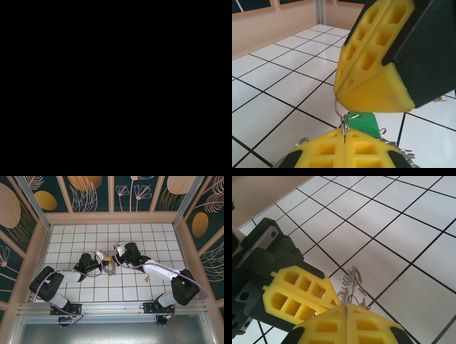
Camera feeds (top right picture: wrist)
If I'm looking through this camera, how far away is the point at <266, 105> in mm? 286 mm
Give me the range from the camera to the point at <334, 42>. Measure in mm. 547 mm
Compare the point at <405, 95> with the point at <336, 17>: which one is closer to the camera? the point at <405, 95>
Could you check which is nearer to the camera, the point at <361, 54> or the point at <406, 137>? the point at <361, 54>
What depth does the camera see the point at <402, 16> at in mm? 62 mm
